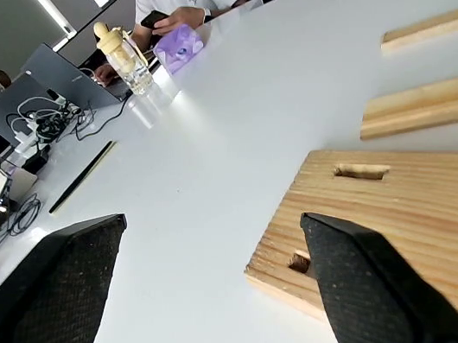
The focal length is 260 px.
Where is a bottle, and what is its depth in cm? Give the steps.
Position in the image: (123, 53)
Endpoints: (112, 65), (136, 45)
Size in the image = sqrt((136 - 112)^2 + (65 - 45)^2) = 31 px
True size: about 8.5 cm
Distance = focal length * true size / size in the image = 260 * 8.5 / 31 = 71.3 cm
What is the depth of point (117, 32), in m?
0.682
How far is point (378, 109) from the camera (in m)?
0.241
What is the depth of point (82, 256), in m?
0.070
